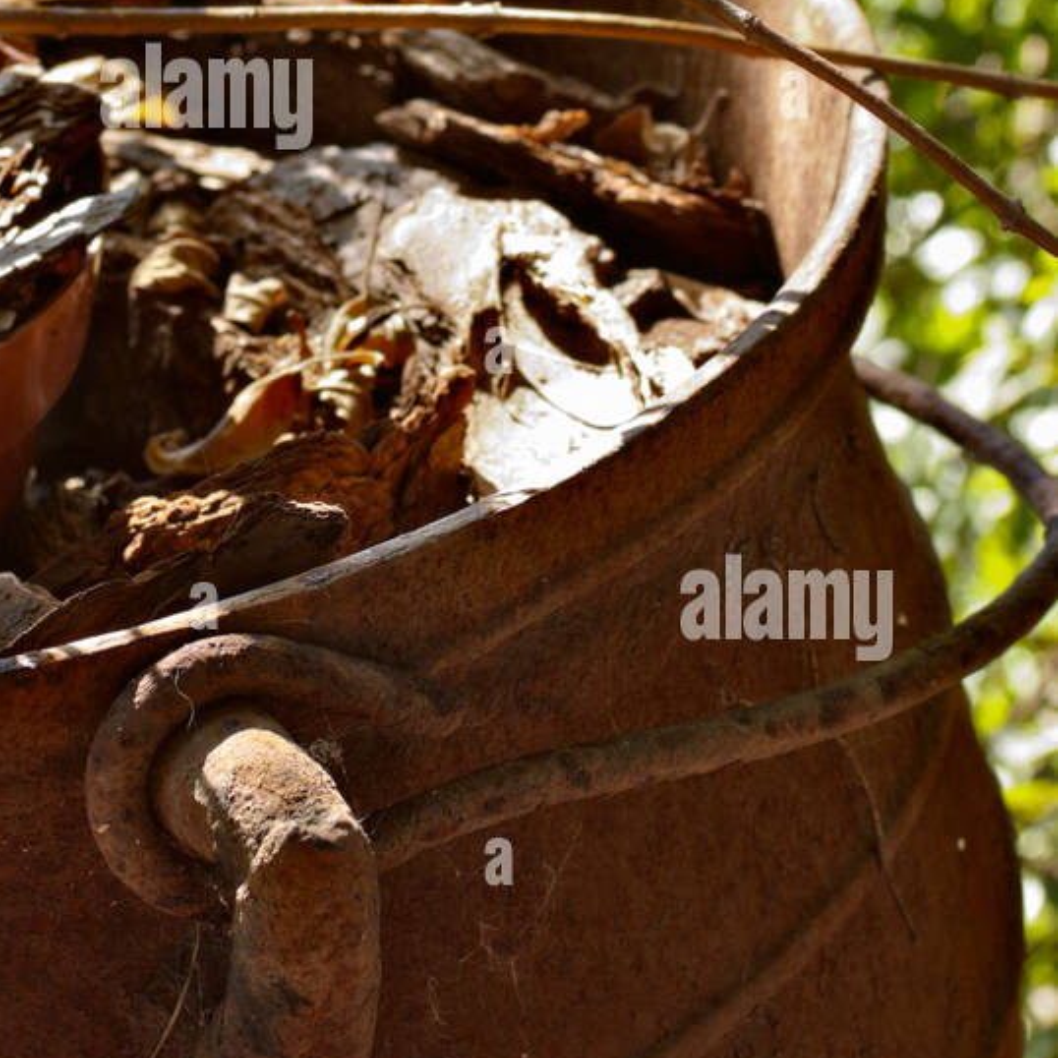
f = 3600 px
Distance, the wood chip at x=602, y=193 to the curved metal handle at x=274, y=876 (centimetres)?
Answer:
31.2 centimetres
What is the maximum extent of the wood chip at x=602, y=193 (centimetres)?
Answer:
10.1 centimetres
